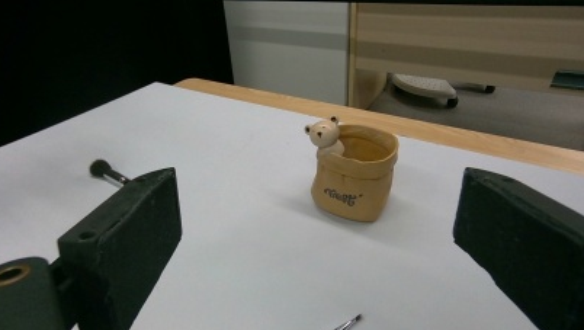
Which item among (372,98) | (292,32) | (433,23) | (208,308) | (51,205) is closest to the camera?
(208,308)

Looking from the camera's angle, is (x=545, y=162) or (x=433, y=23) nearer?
(x=545, y=162)

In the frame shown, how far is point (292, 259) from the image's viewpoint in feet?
0.96

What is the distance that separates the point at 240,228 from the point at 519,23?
1.31 m

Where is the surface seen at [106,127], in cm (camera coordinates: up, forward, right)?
(6.6, 53.9, -32.1)

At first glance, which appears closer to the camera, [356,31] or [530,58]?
[530,58]

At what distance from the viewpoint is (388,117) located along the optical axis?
541 millimetres

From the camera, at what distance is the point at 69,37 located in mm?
1092

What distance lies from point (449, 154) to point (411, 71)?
1136mm

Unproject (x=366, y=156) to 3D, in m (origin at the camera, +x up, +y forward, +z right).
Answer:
(0.009, 0.341, 0.081)

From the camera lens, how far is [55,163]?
453mm

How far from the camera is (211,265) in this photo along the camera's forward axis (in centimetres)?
29.2

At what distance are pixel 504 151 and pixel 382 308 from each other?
0.32 meters

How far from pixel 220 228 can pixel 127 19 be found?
1317 millimetres

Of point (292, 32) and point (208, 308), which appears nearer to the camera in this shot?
point (208, 308)

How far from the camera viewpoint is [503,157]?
42.7 centimetres

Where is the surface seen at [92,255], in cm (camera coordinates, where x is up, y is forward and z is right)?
(-1.7, 5.8, -3.7)

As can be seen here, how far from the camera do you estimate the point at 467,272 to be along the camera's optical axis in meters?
0.27

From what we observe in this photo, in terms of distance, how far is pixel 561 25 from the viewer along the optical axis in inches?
41.94

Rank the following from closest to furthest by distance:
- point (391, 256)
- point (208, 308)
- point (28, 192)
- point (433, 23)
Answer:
point (208, 308) → point (391, 256) → point (28, 192) → point (433, 23)

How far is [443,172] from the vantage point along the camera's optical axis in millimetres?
383

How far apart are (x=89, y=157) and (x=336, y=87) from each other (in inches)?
52.78

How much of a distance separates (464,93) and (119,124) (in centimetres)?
194.6
